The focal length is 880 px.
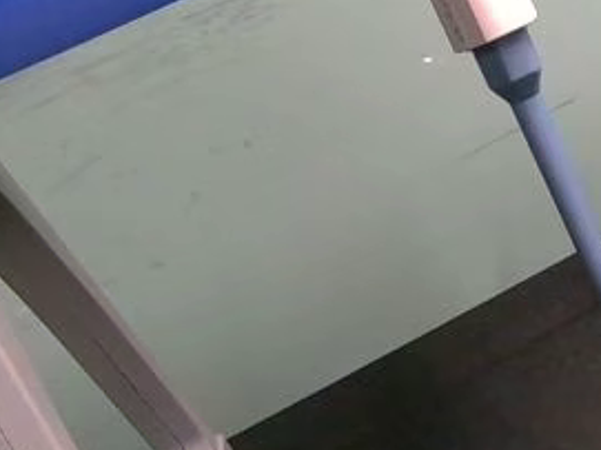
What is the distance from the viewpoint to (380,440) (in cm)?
37.3

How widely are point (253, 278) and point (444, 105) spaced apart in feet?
0.67

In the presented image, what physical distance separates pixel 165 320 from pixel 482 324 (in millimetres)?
366

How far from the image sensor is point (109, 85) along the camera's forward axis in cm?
64.7

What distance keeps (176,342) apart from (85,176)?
0.15 metres

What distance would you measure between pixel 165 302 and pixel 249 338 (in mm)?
74

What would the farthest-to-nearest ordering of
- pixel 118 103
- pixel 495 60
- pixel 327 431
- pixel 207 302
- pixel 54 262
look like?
pixel 207 302 > pixel 118 103 > pixel 327 431 > pixel 54 262 > pixel 495 60

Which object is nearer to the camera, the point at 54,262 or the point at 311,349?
the point at 54,262

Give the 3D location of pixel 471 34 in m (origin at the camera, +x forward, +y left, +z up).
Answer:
(0.224, -0.045, 0.050)

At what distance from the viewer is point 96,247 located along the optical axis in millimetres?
688

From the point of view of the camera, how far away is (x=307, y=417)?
0.42m

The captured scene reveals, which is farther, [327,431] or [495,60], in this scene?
[327,431]

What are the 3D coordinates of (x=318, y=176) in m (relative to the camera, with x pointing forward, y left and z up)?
(0.694, -0.016, 0.038)

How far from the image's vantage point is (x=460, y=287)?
0.74 m

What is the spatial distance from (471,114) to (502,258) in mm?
132

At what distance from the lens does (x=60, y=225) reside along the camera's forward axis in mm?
676

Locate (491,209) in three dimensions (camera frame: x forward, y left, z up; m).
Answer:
(0.724, -0.161, 0.013)

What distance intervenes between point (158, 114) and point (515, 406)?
39.6cm

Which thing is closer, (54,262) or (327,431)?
(54,262)

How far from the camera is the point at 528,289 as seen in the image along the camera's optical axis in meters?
0.41

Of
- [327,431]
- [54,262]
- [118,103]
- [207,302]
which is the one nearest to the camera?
[54,262]

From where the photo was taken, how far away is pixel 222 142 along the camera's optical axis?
0.67 m

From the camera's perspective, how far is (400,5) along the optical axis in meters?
0.66
